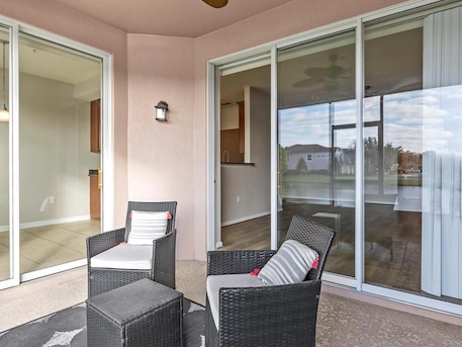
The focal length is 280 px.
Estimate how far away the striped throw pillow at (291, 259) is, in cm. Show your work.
Edges: (303, 244), (268, 285)
True span ≈ 31.3 cm
Span in the image = √((303 − 268)² + (285 − 244)²) = 54 px
Distance = focal length × true span ÷ span in the image = 280 × 31.3 ÷ 54 = 162.3 cm
